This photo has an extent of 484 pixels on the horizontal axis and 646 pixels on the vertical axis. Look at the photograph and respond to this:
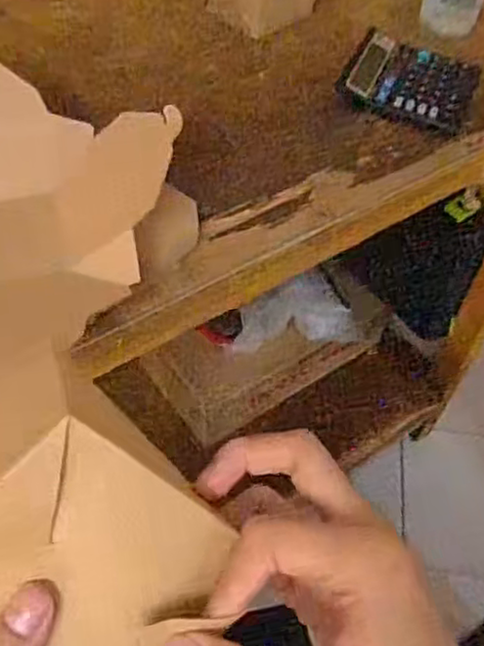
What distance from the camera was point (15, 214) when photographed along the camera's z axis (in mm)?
541

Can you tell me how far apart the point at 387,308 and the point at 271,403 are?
0.854 feet

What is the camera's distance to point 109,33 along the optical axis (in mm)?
797

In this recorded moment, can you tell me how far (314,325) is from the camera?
118.1 centimetres

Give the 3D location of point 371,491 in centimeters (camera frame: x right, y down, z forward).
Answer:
(24.5, 32.1, 129.5)

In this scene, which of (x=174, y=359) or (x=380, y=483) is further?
(x=380, y=483)

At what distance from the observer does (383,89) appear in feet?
2.296

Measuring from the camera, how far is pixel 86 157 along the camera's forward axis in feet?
1.797

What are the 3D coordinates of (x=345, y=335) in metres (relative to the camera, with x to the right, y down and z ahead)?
(0.183, 0.023, 1.223)

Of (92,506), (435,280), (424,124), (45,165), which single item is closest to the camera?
(92,506)

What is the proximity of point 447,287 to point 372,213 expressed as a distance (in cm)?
50.3

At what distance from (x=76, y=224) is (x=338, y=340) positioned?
0.755 metres

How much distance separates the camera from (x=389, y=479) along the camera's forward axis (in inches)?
50.83

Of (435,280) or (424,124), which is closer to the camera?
(424,124)

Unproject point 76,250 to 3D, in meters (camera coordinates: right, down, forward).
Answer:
(-0.125, -0.054, 0.523)

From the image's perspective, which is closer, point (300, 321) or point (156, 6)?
point (156, 6)

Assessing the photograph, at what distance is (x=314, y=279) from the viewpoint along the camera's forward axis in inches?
45.52

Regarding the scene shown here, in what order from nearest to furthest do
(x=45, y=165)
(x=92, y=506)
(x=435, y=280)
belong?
(x=92, y=506), (x=45, y=165), (x=435, y=280)

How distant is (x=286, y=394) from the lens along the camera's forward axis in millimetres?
1186

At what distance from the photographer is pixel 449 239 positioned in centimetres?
104.3

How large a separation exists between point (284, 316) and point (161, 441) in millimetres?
293

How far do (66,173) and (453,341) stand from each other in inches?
31.38

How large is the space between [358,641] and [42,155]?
0.451m
